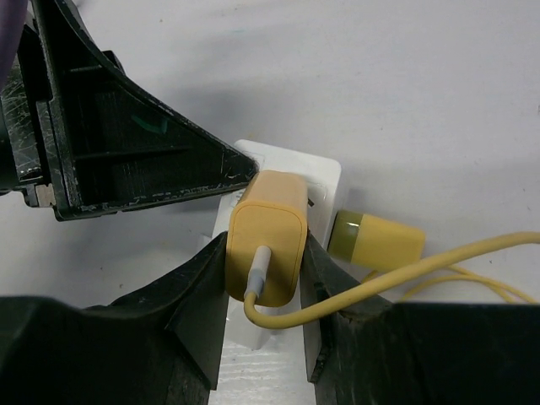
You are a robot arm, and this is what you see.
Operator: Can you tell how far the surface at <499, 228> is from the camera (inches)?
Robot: 8.1 in
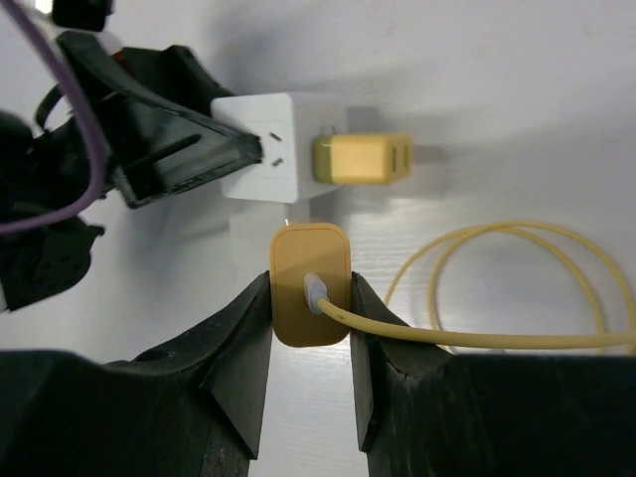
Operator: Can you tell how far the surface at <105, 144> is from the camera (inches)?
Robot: 8.8 in
